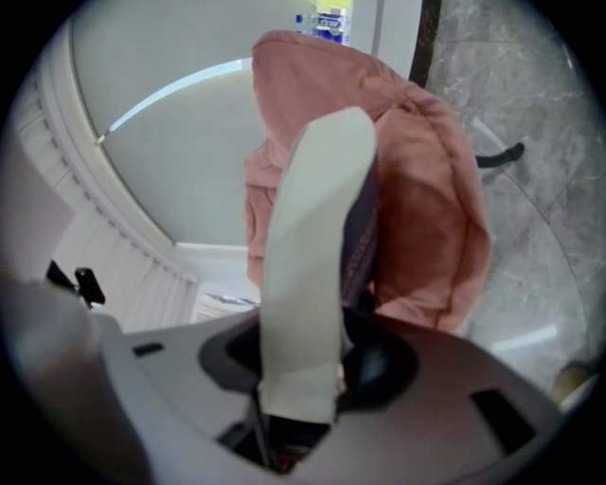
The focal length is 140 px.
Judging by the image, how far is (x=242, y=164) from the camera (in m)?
0.901

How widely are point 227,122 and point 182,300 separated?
319.8 centimetres

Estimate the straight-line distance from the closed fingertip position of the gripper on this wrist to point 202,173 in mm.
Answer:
1302

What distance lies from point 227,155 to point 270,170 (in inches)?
25.36

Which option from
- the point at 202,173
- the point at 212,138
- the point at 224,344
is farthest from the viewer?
the point at 202,173

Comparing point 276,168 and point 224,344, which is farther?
point 276,168

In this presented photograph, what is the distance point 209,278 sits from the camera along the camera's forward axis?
7.695 ft

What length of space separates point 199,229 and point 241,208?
78.9 centimetres

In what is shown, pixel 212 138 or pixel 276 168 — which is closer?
pixel 276 168

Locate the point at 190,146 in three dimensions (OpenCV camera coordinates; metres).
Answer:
(-0.818, -0.665, 0.732)

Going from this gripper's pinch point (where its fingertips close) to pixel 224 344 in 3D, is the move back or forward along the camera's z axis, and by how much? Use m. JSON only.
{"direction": "back", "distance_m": 0.054}

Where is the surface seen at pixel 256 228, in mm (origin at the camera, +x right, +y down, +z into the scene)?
(-244, -55, 669)

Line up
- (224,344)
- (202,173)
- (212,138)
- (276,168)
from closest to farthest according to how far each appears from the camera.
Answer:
1. (224,344)
2. (276,168)
3. (212,138)
4. (202,173)

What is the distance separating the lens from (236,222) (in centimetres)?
141.7

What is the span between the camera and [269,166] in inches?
18.19

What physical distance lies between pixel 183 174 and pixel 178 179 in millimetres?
91

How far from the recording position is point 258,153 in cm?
45.8

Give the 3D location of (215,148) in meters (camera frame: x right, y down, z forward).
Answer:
(-0.623, -0.630, 0.778)

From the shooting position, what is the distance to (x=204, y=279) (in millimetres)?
2475

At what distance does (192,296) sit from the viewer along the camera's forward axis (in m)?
2.326

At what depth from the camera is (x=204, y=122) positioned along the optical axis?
2.046 feet

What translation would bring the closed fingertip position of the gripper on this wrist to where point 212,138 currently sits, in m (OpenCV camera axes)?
(-0.611, -0.723, 0.614)

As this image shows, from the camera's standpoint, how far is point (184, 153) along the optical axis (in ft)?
2.520

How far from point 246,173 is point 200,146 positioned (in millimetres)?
579

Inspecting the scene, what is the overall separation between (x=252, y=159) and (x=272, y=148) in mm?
200
